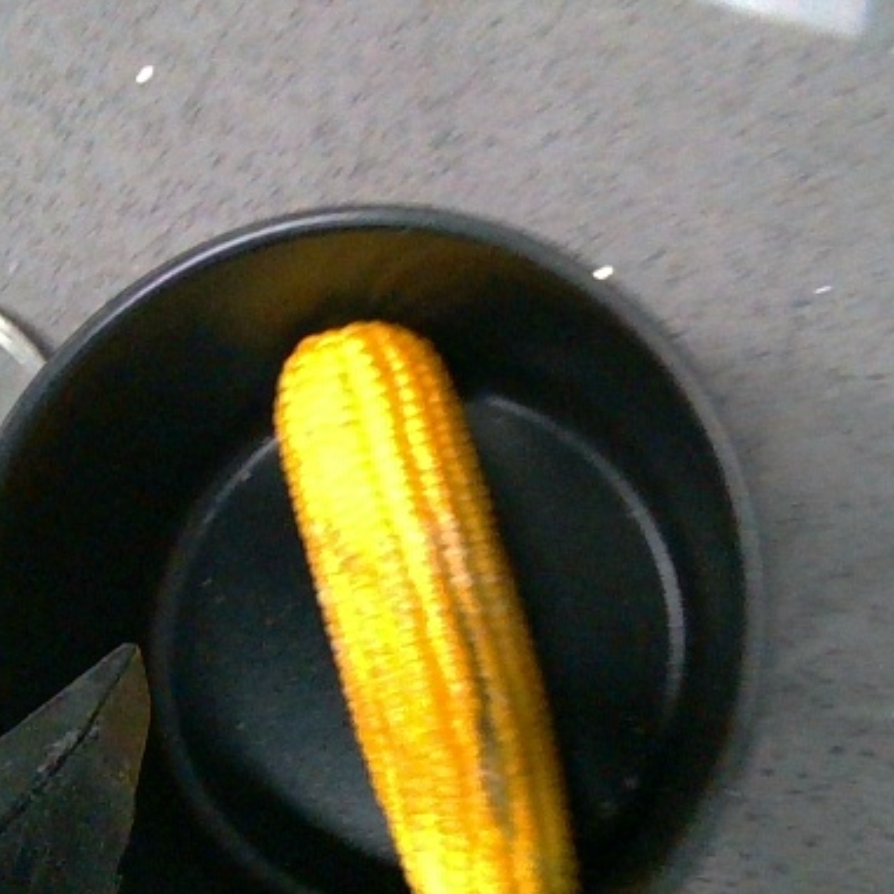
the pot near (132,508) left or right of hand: Left.
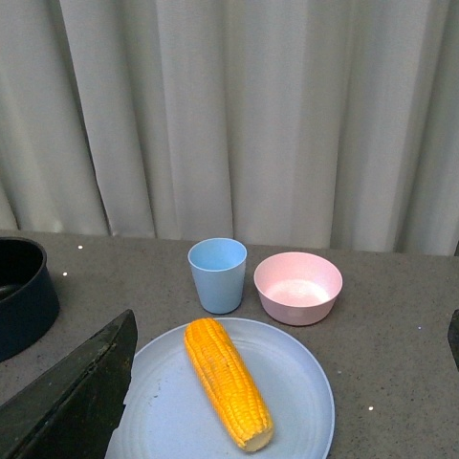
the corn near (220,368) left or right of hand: Left.
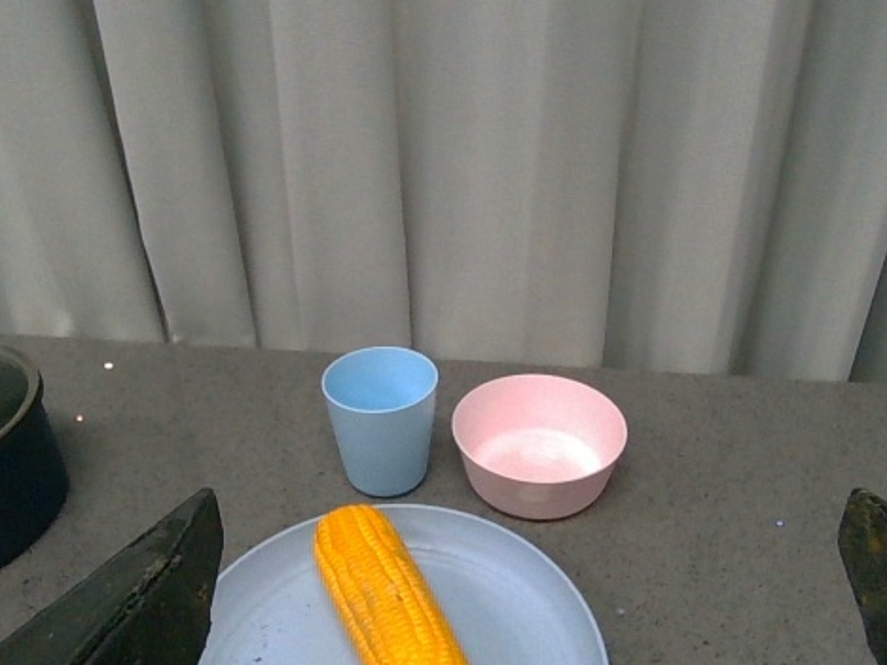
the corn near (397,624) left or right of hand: Left.
